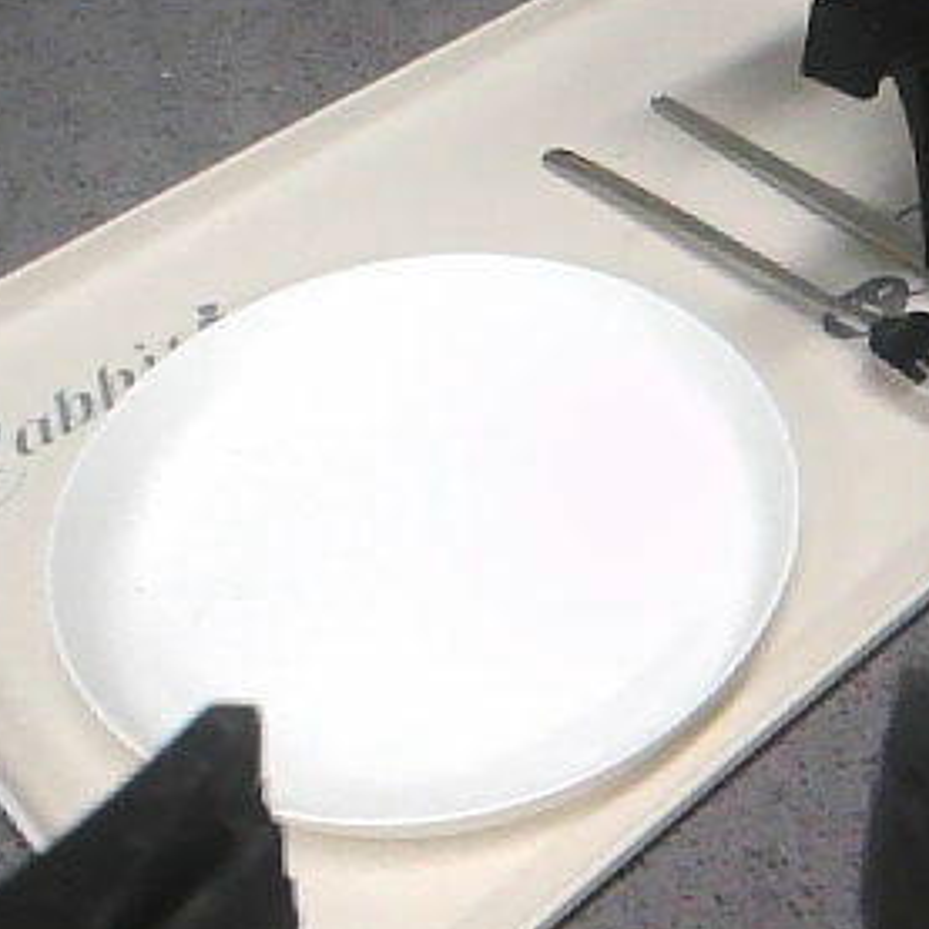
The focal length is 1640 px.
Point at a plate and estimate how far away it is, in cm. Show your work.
Position in the image: (451, 511)
Edges: (51, 543), (796, 543)
Apparent size = 796 − 51 = 745 px
Real size ≈ 18.0 cm
Distance from the camera = focal length × real size / apparent size = 1640 × 18.0 / 745 = 39.6 cm
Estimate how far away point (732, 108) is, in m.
0.538
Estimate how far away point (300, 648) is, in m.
0.392
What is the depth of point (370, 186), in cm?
52.3
